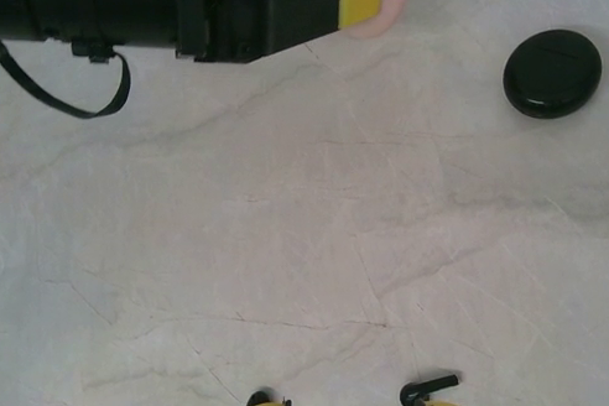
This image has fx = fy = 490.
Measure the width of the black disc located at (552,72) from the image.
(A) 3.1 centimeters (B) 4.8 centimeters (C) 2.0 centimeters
B
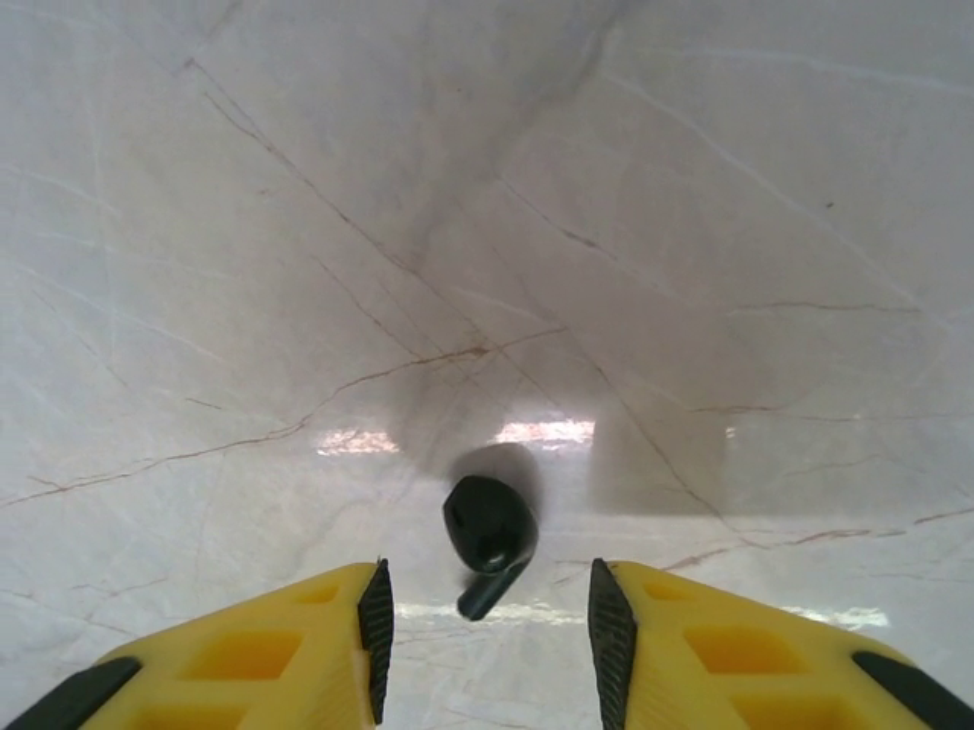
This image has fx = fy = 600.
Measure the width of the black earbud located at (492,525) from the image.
1.4 centimeters
